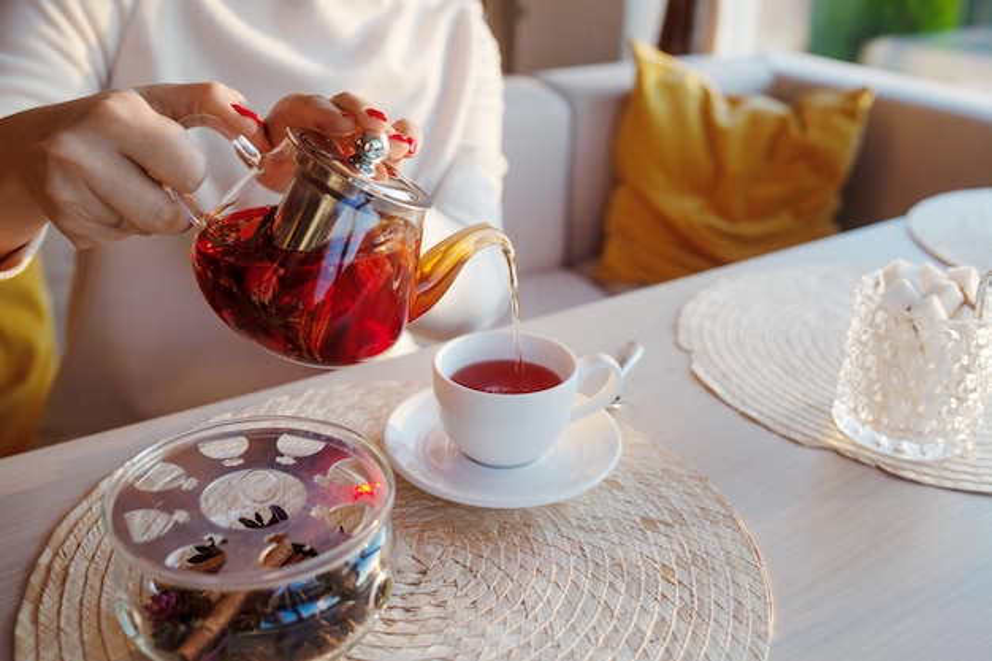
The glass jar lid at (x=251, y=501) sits 0.771 metres from the camera.
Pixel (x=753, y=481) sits 0.875 metres from the camera.
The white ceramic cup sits 0.829 metres from the camera.
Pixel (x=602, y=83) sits 1.979 metres from the camera.
